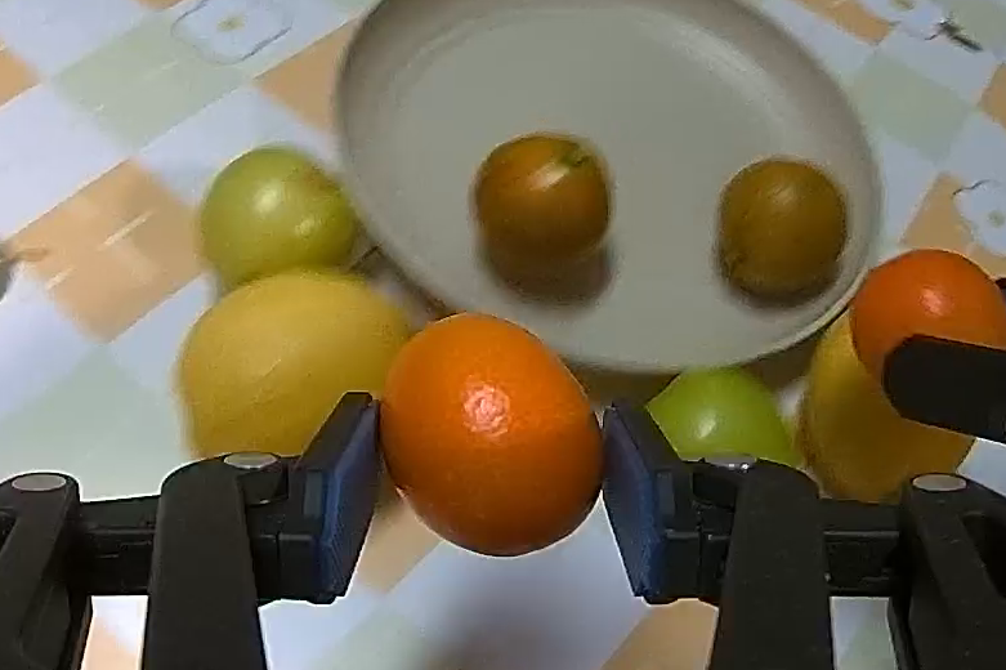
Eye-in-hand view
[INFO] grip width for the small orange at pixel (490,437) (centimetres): 3.2
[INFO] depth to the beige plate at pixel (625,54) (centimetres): 38.2
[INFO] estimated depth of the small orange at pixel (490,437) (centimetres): 13.8
